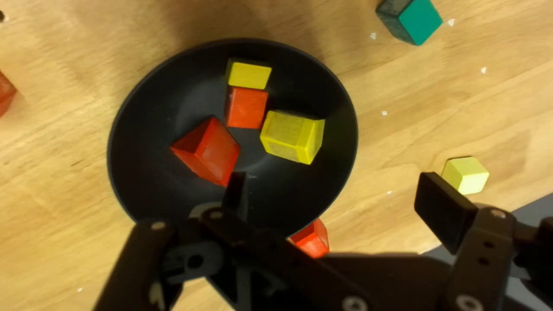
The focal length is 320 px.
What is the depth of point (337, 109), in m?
0.230
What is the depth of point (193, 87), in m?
0.240
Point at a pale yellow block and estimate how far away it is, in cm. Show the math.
Position in the image: (466, 175)
Edges: (449, 159), (483, 188)
Apparent size = √((483 - 449)² + (188 - 159)²) = 45 px
Physical size ≈ 5.0 cm
Depth = focal length × physical size / apparent size = 320 × 5.0 / 45 = 35.6 cm
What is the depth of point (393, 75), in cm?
29.0
